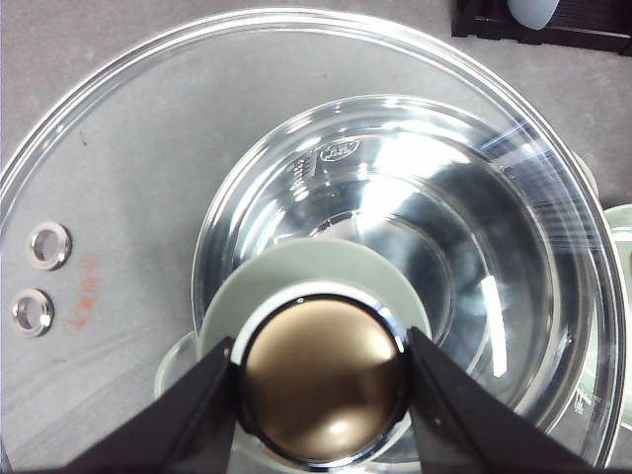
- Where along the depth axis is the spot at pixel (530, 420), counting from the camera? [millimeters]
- 197 mm
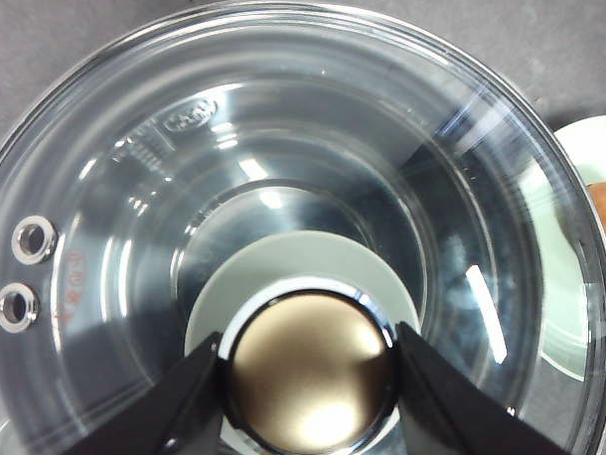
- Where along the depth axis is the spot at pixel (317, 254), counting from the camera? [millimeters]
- 146 mm
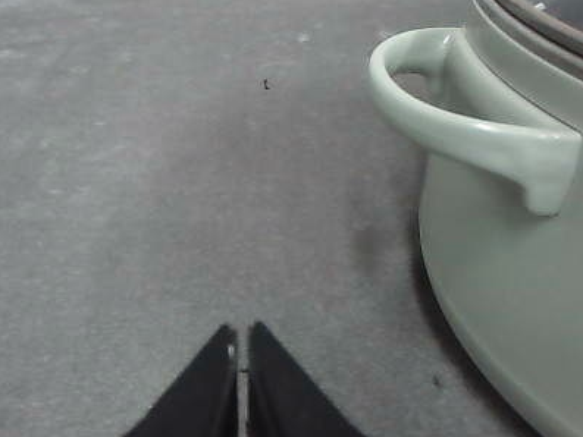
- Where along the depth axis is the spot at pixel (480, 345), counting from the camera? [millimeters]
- 232 mm
